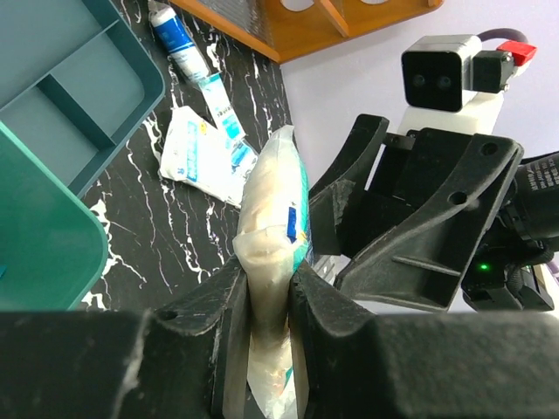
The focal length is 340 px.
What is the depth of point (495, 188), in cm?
18.0
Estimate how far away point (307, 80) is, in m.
0.72
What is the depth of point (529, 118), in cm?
57.5
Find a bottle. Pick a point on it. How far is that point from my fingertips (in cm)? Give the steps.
Where the fingertips would meet: at (269, 255), depth ≈ 14.9 cm
Bottle: at (166, 22), depth ≈ 38.3 cm
Forward = object depth − fingertip depth = 38.3 − 14.9 = 23.4 cm
Right of the fingertips ≈ -11.9 cm
Down from the fingertips ≈ -23.4 cm
Distance = √(forward² + right² + down²) = √(23.4² + (-11.9)² + (-23.4)²) = 35.2 cm
